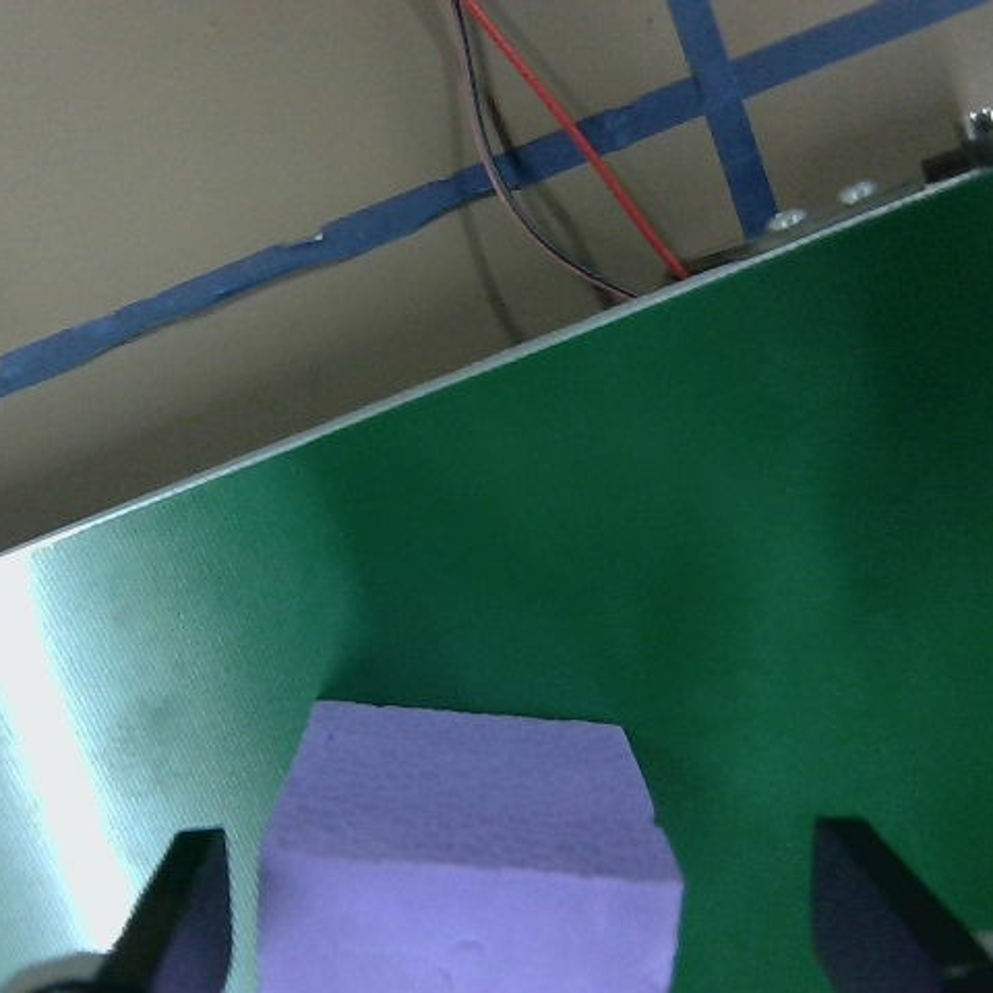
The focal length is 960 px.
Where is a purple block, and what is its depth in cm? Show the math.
Location: (454, 853)
Edge pixels: (263, 847), (669, 847)
Span in the image = 669 - 263 = 406 px
True span ~ 6.5 cm
Depth = focal length * true span / span in the image = 960 * 6.5 / 406 = 15.4 cm
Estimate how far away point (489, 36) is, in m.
0.23
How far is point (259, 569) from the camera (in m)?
0.18
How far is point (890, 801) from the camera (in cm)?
18.9
